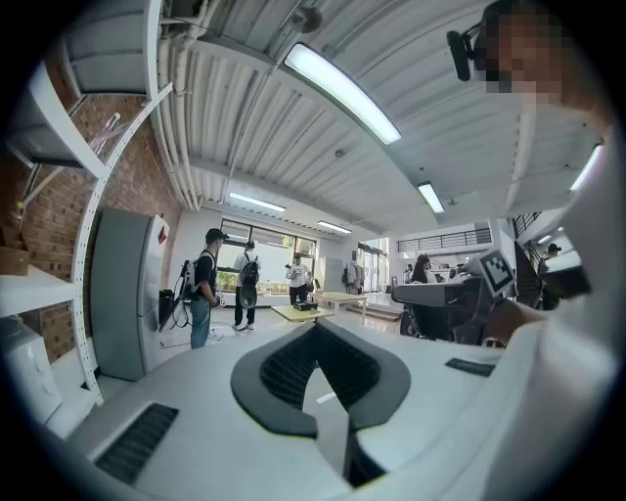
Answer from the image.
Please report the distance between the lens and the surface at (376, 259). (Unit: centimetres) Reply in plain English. The range from the camera to the surface at (376, 259) is 585.9 cm.
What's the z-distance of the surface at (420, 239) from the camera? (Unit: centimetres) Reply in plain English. From where the picture was taken, the surface at (420, 239) is about 485.0 cm away.
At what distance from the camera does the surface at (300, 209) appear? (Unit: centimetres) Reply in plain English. From the lens, the surface at (300, 209) is about 385.3 cm away.
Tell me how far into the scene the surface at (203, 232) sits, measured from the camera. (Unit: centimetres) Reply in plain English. In this image, the depth of the surface at (203, 232) is roughly 330.4 cm.
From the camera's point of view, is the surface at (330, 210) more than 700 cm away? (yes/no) No.
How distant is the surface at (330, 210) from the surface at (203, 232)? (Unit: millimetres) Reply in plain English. The distance from the surface at (203, 232) to the surface at (330, 210) is 3288 mm.
